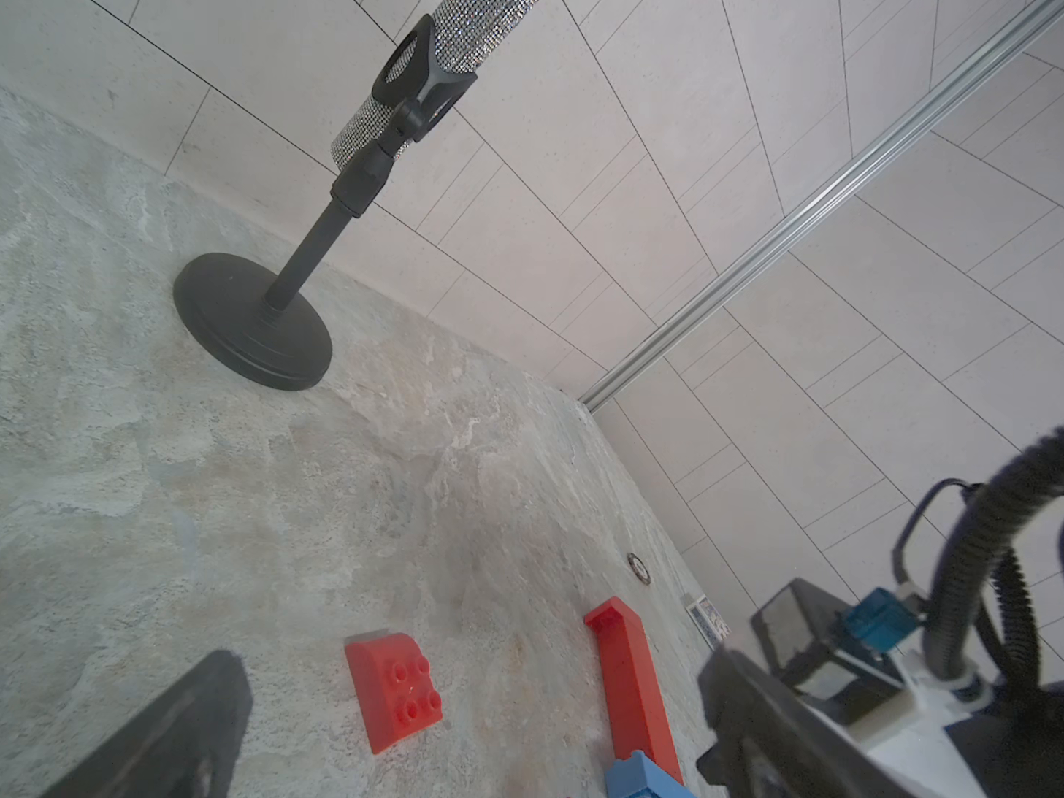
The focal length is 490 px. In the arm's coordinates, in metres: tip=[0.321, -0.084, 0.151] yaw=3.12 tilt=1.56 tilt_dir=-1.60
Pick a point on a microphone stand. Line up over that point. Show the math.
Microphone stand: pixel (252, 321)
Spot straight below the gripper: below the image
Gap right in the image ≈ -0.094 m
Gap up in the image ≈ 0.236 m
Image right, in the arm's axes = (cos(yaw), sin(yaw)) = (cos(3.12), sin(3.12)) = (-1.000, 0.022)
Image up, in the arm's axes = (-sin(yaw), cos(yaw)) = (-0.022, -1.000)
Move = gap right · image right + gap up · image up = -0.094 · (-1.000, 0.022) + 0.236 · (-0.022, -1.000) = (0.089, -0.238) m
Target = tip + move = (0.321, -0.084) + (0.089, -0.238) = (0.410, -0.322) m
Length of the move = √(0.089² + (-0.238)²) = 0.254 m
Lined up already (within 0.02 m)? 0.254 ≥ 0.02, so no
